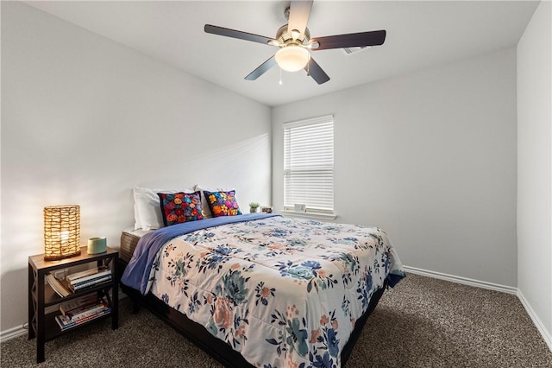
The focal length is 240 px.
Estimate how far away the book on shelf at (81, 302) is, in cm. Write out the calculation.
Endpoints: (59, 310), (98, 296)
Physical size ≈ 34.7 cm
Size in pixels = √((98 − 59)² + (310 − 296)²) = 41 px
Distance = focal length × physical size ÷ size in pixels = 240 × 34.7 ÷ 41 = 203.1 cm
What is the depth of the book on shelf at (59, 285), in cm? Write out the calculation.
Endpoints: (46, 275), (67, 296)
Physical size ≈ 22.3 cm
Size in pixels = √((67 − 46)² + (296 − 275)²) = 30 px
Distance = focal length × physical size ÷ size in pixels = 240 × 22.3 ÷ 30 = 178.4 cm
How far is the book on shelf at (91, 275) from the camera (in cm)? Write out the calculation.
Endpoints: (66, 280), (110, 269)
Physical size ≈ 35.2 cm
Size in pixels = √((110 − 66)² + (280 − 269)²) = 45 px
Distance = focal length × physical size ÷ size in pixels = 240 × 35.2 ÷ 45 = 187.7 cm
